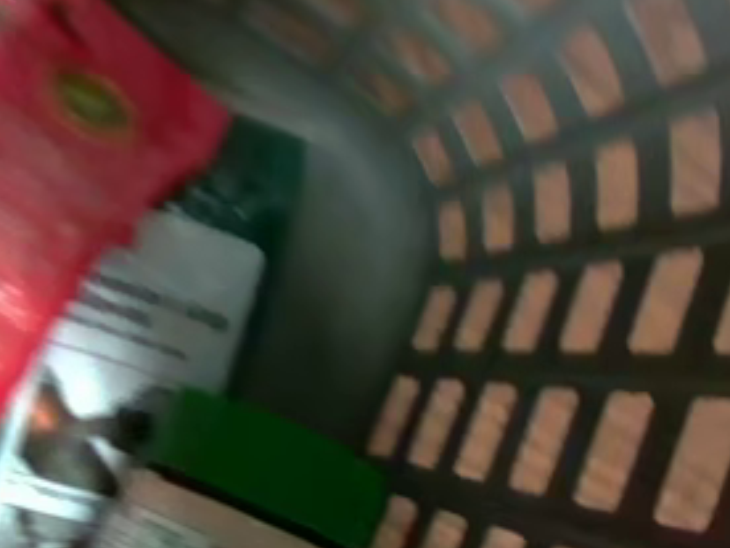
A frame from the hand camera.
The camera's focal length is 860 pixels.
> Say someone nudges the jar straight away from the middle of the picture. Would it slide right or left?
left
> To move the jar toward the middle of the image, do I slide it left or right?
right
